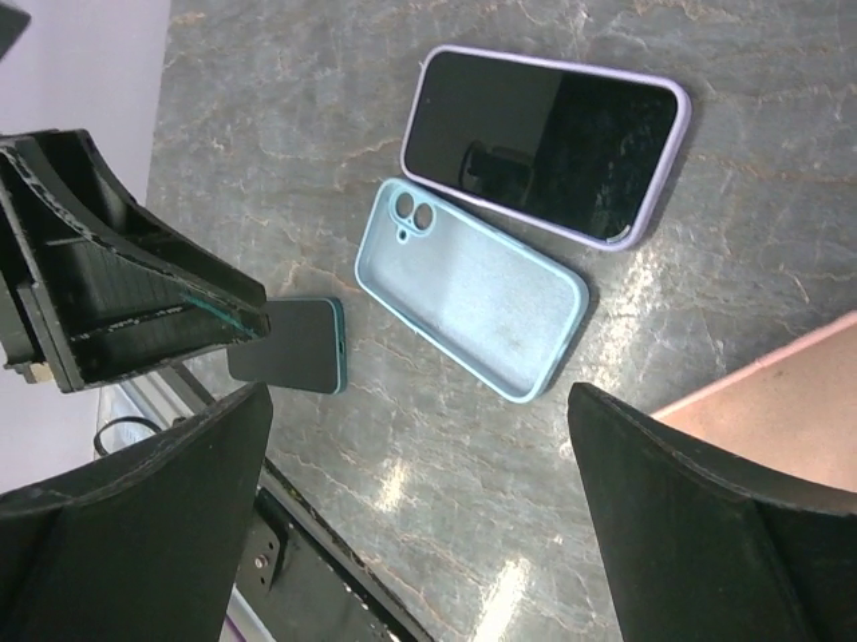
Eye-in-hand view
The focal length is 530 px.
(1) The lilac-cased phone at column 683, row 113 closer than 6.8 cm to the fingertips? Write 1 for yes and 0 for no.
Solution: 0
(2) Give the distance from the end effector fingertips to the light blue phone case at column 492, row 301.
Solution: approx. 15.4 cm
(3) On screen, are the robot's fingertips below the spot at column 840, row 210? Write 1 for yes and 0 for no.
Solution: 1
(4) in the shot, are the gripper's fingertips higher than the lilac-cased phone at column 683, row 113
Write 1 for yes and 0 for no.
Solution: 0
